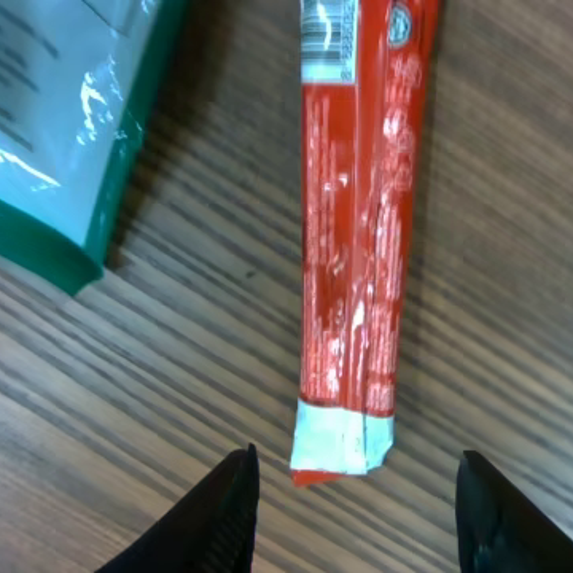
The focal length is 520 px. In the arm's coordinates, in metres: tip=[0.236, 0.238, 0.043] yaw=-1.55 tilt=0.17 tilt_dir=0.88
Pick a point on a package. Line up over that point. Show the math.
Package: at (45, 66)
Spot straight below the gripper: (375, 379)
Offset right in the picture ~ -0.083 m
Offset up in the picture ~ 0.075 m
Picture right, in the arm's axes = (cos(yaw), sin(yaw)) = (cos(-1.55), sin(-1.55)) = (0.021, -1.000)
Picture up, in the arm's axes = (-sin(yaw), cos(yaw)) = (1.000, 0.021)
Move = offset right * picture right + offset up * picture up = -0.083 * (0.021, -1.000) + 0.075 * (1.000, 0.021) = (0.073, 0.085) m
New position = tip + move = (0.236, 0.238) + (0.073, 0.085) = (0.309, 0.323) m
Distance to move = sqrt(0.073**2 + 0.085**2) = 0.112 m
Lined up already (within 0.02 m)? 0.112 >= 0.02, so no
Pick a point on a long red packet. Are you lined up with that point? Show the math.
Long red packet: at (366, 37)
Spot straight below the gripper: (375, 379)
Offset right in the picture ~ -0.002 m
Offset up in the picture ~ 0.078 m
Picture right, in the arm's axes = (cos(yaw), sin(yaw)) = (cos(-1.55), sin(-1.55)) = (0.021, -1.000)
Picture up, in the arm's axes = (-sin(yaw), cos(yaw)) = (1.000, 0.021)
Move = offset right * picture right + offset up * picture up = -0.002 * (0.021, -1.000) + 0.078 * (1.000, 0.021) = (0.078, 0.004) m
New position = tip + move = (0.236, 0.238) + (0.078, 0.004) = (0.314, 0.242) m
Distance to move = sqrt(0.078**2 + 0.004**2) = 0.078 m
Lined up (within 0.02 m)? 0.078 >= 0.02, so no
